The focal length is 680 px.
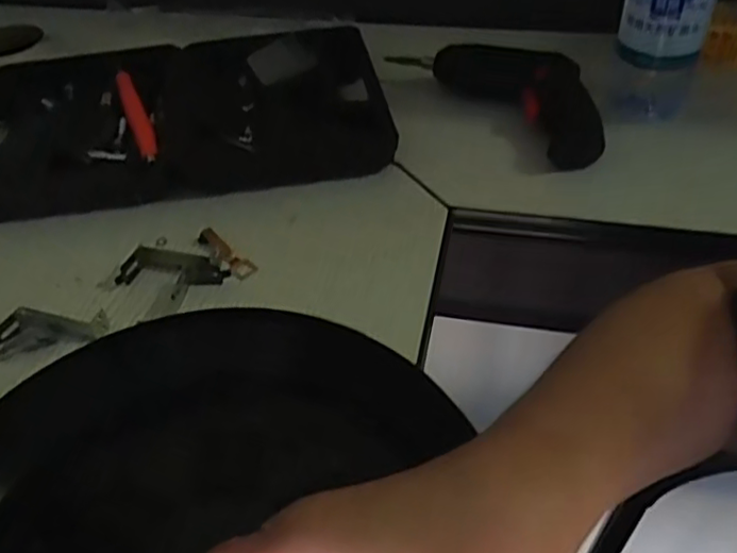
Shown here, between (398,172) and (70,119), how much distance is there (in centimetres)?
29.6

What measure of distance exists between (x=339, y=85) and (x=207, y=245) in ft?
0.697

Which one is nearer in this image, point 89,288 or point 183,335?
point 183,335

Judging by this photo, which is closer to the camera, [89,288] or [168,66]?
[89,288]

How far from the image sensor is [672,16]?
0.493 metres

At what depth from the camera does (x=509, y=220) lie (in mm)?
485

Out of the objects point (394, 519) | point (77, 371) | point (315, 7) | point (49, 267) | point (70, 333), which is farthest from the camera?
point (315, 7)

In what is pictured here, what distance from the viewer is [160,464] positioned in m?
0.335

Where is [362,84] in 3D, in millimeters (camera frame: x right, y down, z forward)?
(-6, -169, 599)

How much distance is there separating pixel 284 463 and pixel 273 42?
0.425m

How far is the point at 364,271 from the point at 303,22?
349 mm

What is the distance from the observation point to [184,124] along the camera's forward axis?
0.547 m

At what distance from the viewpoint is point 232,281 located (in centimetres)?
44.4

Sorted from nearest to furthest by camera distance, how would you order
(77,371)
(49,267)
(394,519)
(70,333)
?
1. (394,519)
2. (77,371)
3. (70,333)
4. (49,267)

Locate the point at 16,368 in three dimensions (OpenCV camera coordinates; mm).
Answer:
(-207, 54, 393)

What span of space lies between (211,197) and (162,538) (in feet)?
0.845

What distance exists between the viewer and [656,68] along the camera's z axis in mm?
517

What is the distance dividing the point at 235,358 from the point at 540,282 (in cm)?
27.6

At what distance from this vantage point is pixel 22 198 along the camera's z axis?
1.629 ft

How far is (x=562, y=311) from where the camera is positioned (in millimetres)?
570

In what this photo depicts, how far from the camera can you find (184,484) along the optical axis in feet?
1.090

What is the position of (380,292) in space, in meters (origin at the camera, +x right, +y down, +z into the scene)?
(0.008, 0.011, 0.460)
